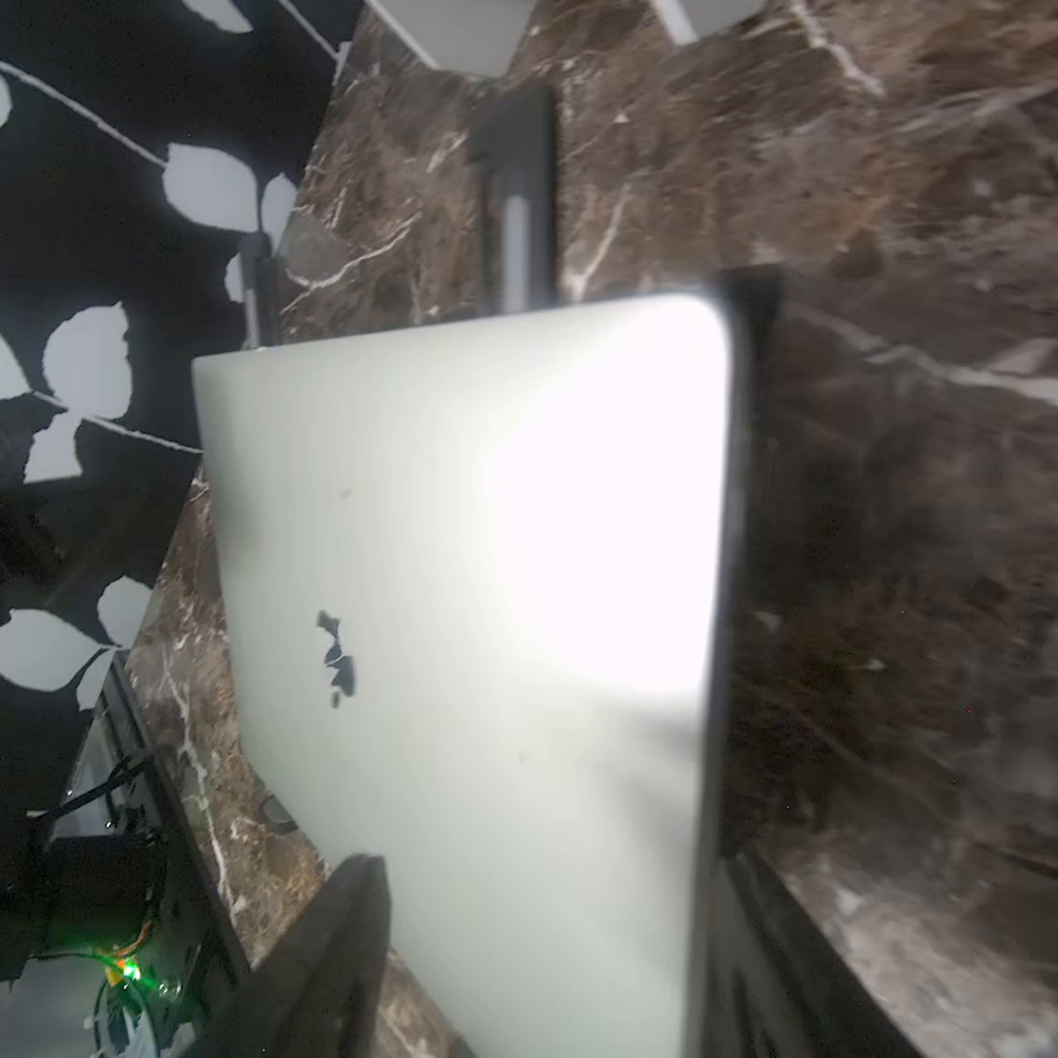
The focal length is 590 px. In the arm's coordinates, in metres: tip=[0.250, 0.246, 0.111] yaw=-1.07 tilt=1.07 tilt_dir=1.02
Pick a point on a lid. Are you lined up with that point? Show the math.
Lid: at (465, 597)
Spot straight below the gripper: (660, 870)
Offset right in the picture ≈ -0.042 m
Offset up in the picture ≈ 0.057 m
Picture right, in the arm's axes = (cos(yaw), sin(yaw)) = (cos(-1.07), sin(-1.07)) = (0.480, -0.877)
Picture up, in the arm's axes = (-sin(yaw), cos(yaw)) = (0.877, 0.480)
Move = offset right * picture right + offset up * picture up = -0.042 * (0.480, -0.877) + 0.057 * (0.877, 0.480) = (0.030, 0.064) m
New position = tip + move = (0.250, 0.246) + (0.030, 0.064) = (0.280, 0.310) m
Distance to move = sqrt(0.030^2 + 0.064^2) = 0.071 m
Lined up (within 0.02 m)? 0.071 >= 0.02, so no
